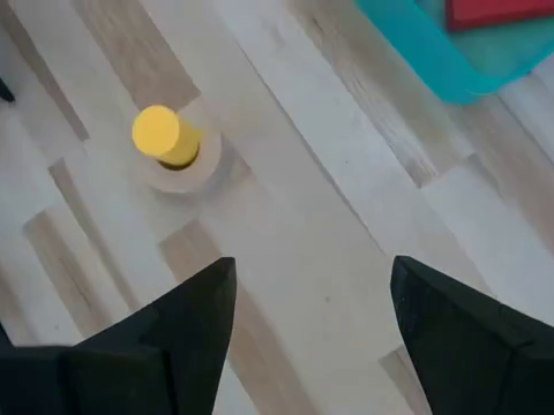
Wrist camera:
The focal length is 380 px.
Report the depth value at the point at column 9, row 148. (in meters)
About 0.300 m.
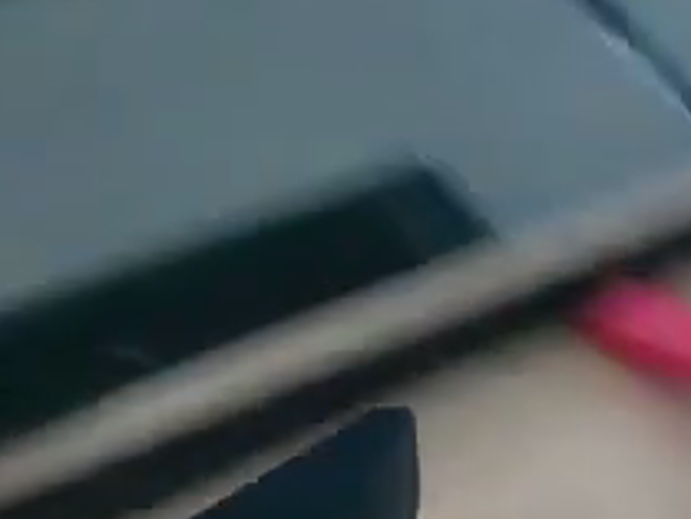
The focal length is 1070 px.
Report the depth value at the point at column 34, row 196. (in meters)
About 1.607 m.
